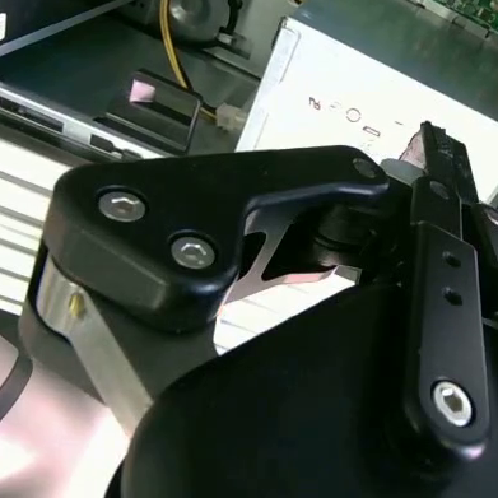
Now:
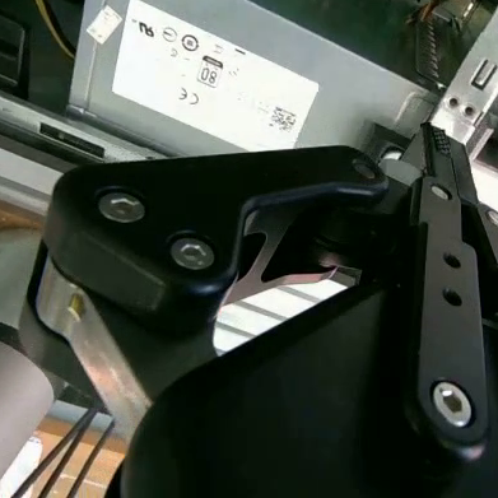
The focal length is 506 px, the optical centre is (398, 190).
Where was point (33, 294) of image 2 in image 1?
on the gripper
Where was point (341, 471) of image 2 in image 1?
on the gripper
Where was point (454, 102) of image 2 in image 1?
out of view
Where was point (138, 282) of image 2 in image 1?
on the gripper
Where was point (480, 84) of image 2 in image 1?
out of view
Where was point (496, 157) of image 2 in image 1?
out of view
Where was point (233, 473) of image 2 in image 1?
on the gripper
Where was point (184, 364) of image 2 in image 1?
on the gripper
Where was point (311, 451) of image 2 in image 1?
on the gripper
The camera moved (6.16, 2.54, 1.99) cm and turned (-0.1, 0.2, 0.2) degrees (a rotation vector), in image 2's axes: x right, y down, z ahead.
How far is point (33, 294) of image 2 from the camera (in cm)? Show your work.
Same point in image 1: it moves with the camera, so can't triangulate
Depth ≈ 8.3 cm
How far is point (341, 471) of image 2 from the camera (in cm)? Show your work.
Same point in image 1: it moves with the camera, so can't triangulate
Depth ≈ 5.8 cm
